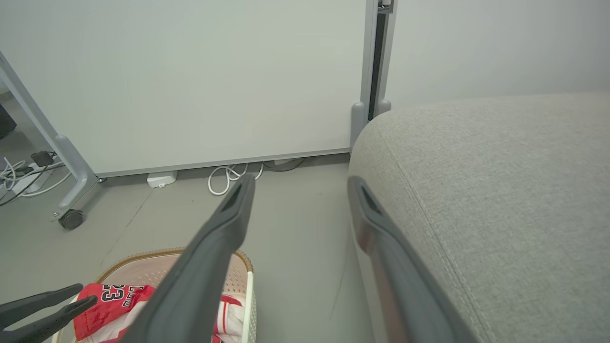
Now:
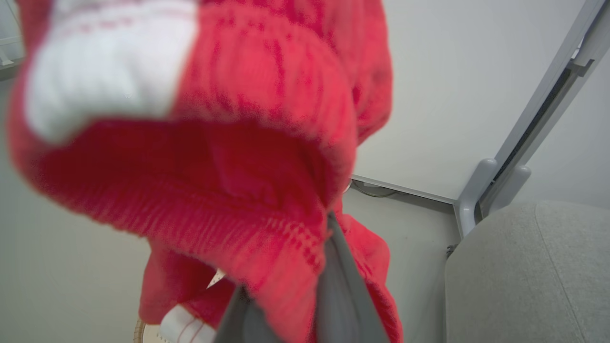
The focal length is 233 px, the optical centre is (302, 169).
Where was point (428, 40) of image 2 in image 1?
[265, 13]
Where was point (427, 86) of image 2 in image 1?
[283, 55]
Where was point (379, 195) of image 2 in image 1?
[290, 168]
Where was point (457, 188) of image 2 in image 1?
[345, 136]
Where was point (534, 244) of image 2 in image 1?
[376, 142]
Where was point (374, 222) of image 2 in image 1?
[290, 191]
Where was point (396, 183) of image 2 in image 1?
[297, 150]
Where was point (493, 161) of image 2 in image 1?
[360, 103]
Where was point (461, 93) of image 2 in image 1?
[312, 53]
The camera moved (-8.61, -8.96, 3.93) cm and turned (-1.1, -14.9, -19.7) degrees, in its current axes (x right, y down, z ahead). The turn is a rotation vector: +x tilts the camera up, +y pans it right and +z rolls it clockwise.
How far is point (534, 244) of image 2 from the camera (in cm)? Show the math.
Same point in image 1: (376, 142)
Lens distortion: too large to triangulate
Estimated depth ~ 28.6 cm
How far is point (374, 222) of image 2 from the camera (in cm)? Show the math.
Same point in image 1: (290, 191)
Lens distortion: small
Corrected for the turn = (290, 191) rotated by (1.1, 14.9, 19.7) degrees = (344, 192)
Parallax in x = 344 - 374 = -30 px
Pixels from centre = 344 - 302 = 42 px
Depth = (focal length * move right - pixels from centre * move ahead) / parallax = (233 * (-8.61) - 42 * 3.93) / (-30) = (-2006.13 - 165.06) / (-30) = -2171.19 / (-30) = 72.4 cm
